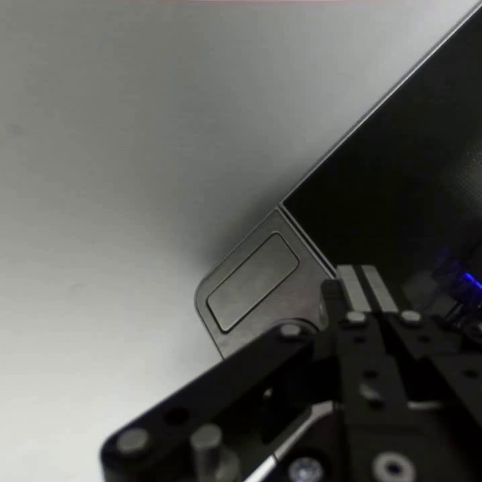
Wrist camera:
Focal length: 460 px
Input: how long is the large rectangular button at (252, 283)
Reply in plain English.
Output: That's around 5.9 cm.
